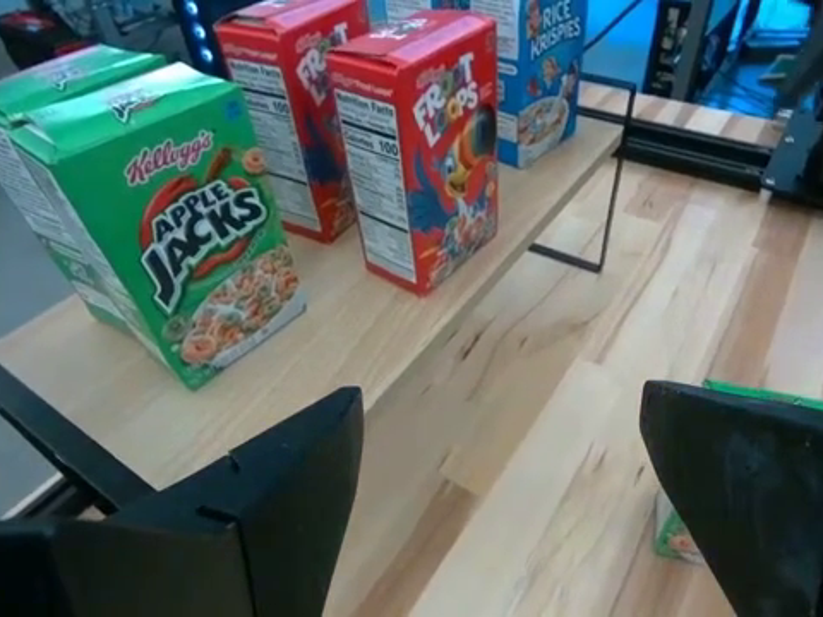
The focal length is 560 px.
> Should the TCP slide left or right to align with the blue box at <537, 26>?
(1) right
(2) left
(1) right
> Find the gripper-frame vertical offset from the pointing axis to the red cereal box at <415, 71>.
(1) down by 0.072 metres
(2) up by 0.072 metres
(2) up by 0.072 metres
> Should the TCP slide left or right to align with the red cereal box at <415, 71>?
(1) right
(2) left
(2) left
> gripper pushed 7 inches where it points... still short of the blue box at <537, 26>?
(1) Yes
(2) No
(1) Yes
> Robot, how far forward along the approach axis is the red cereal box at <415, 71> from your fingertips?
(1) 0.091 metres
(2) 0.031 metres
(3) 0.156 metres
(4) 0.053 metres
(3) 0.156 metres
